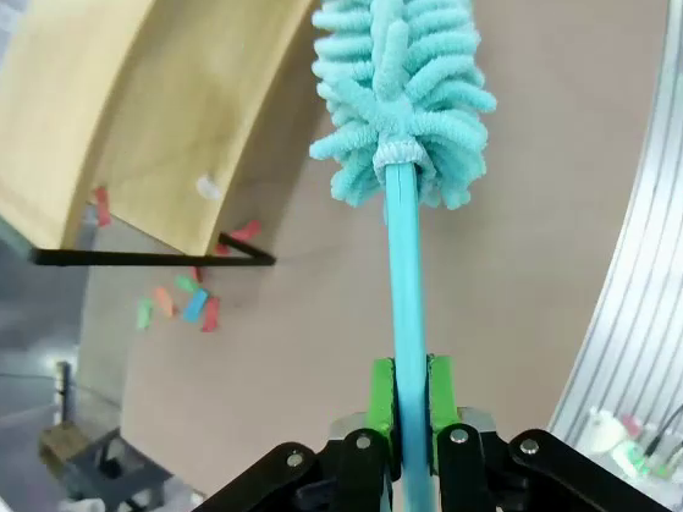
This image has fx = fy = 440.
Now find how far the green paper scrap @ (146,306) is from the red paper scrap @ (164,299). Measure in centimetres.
4.0cm

